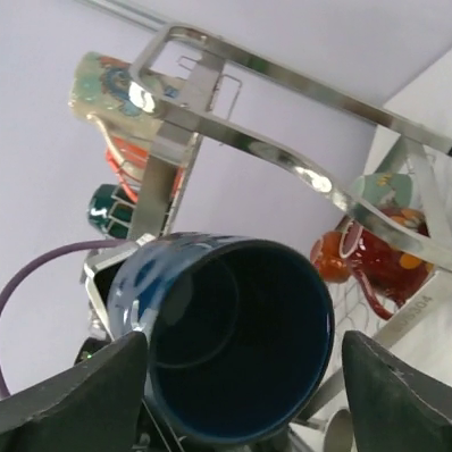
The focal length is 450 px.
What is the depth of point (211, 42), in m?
0.531
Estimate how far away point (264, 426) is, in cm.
19.5
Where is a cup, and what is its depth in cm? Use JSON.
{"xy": [234, 311], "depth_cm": 24.7}
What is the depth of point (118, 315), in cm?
21.2
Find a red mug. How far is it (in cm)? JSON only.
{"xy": [390, 273], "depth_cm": 49.4}
